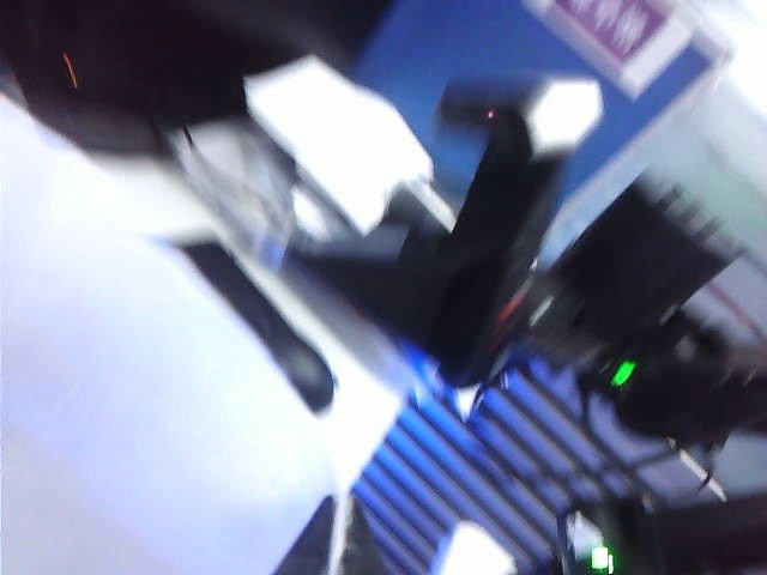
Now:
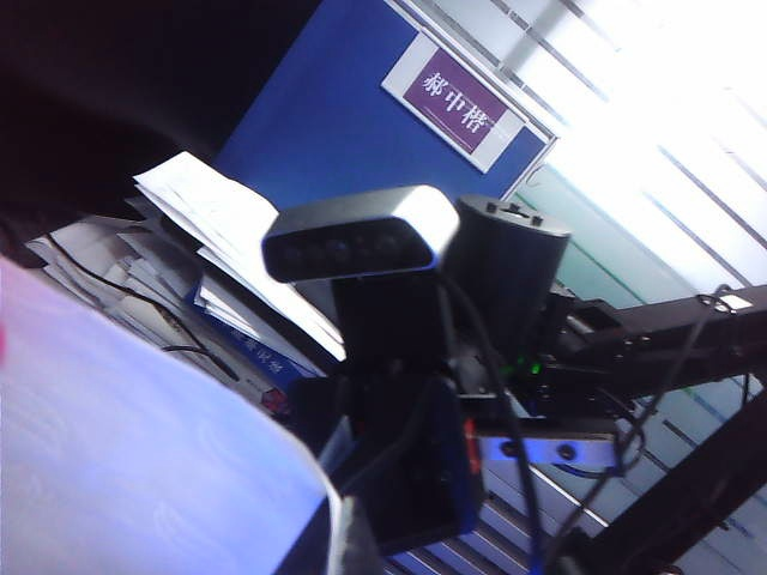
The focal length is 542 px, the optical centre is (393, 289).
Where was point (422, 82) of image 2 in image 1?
out of view
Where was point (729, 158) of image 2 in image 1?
out of view
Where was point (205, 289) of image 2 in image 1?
[296, 190]
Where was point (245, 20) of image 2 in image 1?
out of view
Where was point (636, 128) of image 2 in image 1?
out of view
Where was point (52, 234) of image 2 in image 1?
[191, 129]
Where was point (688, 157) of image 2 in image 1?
out of view
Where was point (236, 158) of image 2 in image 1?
[371, 65]
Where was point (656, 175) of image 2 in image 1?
out of view
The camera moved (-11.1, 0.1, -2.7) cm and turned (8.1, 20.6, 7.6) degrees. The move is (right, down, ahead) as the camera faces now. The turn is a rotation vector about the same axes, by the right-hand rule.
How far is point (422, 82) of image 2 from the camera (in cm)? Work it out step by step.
In image 1: out of view, so can't triangulate
Estimated depth ~ 70.5 cm
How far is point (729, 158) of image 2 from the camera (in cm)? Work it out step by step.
In image 1: out of view, so can't triangulate
Estimated depth ~ 78.5 cm
